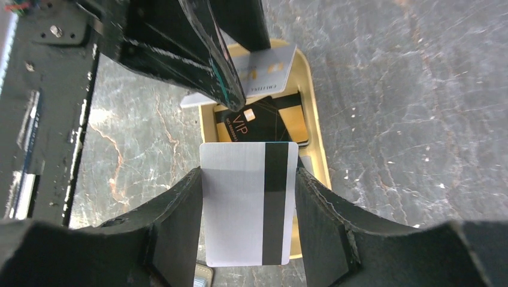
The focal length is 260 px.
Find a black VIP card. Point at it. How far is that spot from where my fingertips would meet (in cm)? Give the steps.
Where the fingertips would meet: at (249, 173), depth ≈ 15.0 cm
Black VIP card: at (254, 125), depth ≈ 25.3 cm
Ahead = object depth - fingertip depth = 25.3 - 15.0 = 10.3 cm
Right of the fingertips ≈ 0.4 cm
Down from the fingertips ≈ -3.5 cm
Straight-line distance = √(ahead² + right² + down²) = √(10.3² + 0.4² + (-3.5)²) = 10.9 cm
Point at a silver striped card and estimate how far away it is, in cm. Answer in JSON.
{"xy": [249, 168], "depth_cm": 14.2}
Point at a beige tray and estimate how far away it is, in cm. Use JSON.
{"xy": [301, 78], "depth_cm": 24.9}
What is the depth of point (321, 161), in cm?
21.9
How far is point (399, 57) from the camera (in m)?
0.256
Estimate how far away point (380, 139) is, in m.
0.247
